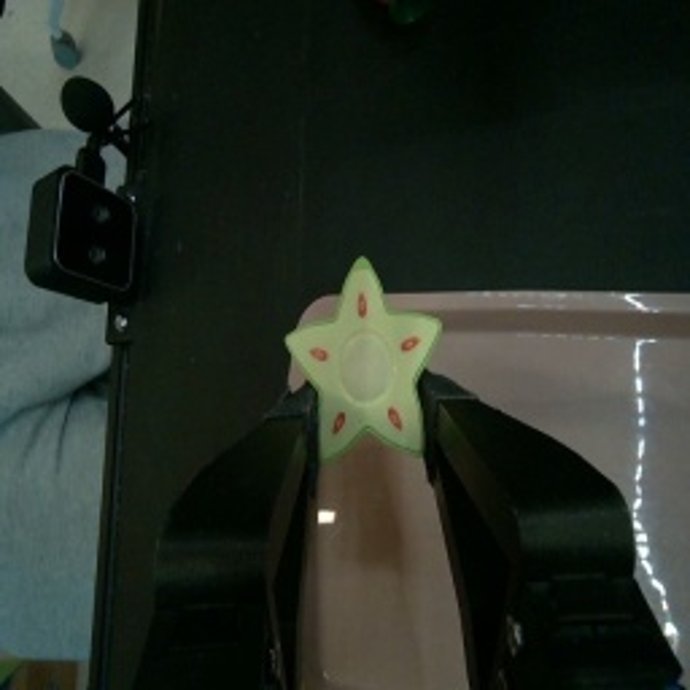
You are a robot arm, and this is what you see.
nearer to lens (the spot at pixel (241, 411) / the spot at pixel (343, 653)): the spot at pixel (343, 653)
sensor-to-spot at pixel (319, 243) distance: 9.2 inches
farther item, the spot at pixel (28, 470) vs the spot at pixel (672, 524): the spot at pixel (28, 470)
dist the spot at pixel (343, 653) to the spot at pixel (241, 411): 4.2 inches
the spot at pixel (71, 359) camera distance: 15.1 inches
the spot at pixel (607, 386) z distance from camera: 7.0 inches
